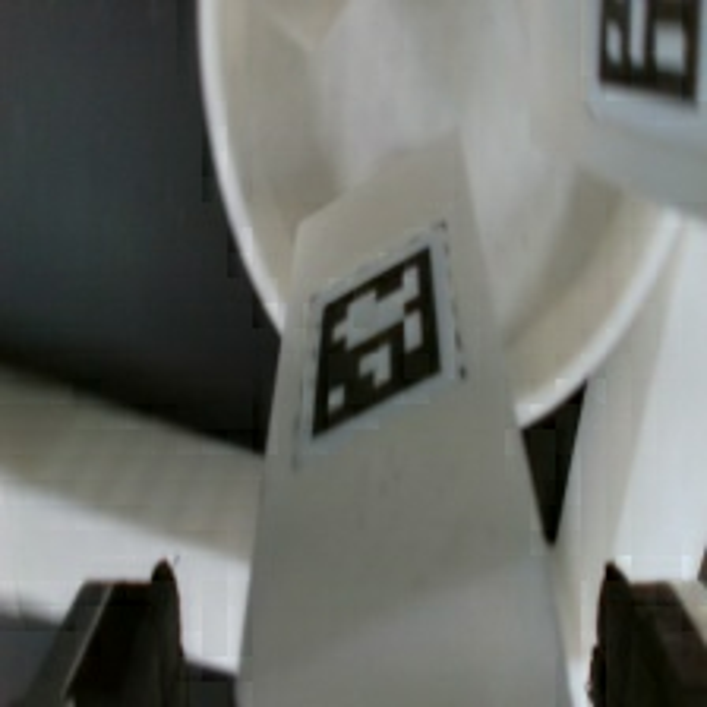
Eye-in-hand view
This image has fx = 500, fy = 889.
In this picture, how far from the camera is the surface at (367,462)?
[a] 6.9 cm [b] 3.4 cm [c] 13.9 cm [d] 28.0 cm
Answer: a
In this picture, how far from the camera is the surface at (45,143)?
[a] 14.2 cm [b] 26.8 cm
Answer: a
In this picture, how far from the camera is the surface at (83,36)?
[a] 13.4 cm [b] 8.5 cm
Answer: a
In this picture, how far from the camera is the surface at (339,45)?
[a] 12.4 cm [b] 8.5 cm [c] 18.0 cm [d] 26.2 cm
Answer: a
In this picture, how far from the camera is the surface at (541,386)?
[a] 12.6 cm [b] 46.2 cm [c] 24.2 cm
Answer: a
In this picture, how far from the camera is the surface at (339,424)?
[a] 15.9 cm [b] 7.5 cm
Answer: b
